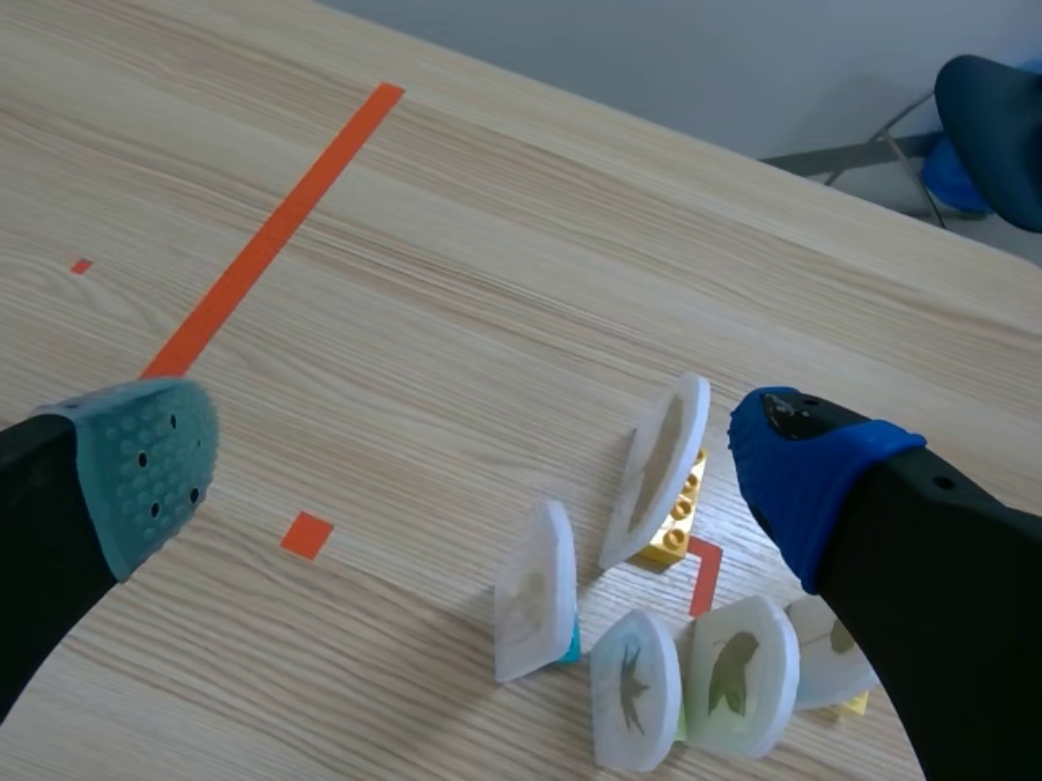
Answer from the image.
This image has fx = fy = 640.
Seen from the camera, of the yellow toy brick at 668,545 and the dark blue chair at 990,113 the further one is the dark blue chair.
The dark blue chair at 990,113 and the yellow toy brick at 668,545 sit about 1233 mm from each other.
